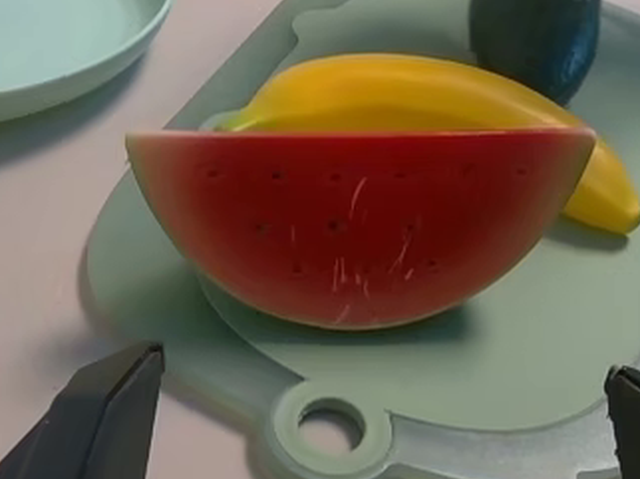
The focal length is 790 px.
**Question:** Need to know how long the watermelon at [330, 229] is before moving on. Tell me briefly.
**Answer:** Looks like 0.113 metres.

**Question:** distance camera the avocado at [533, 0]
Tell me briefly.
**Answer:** 0.337 metres.

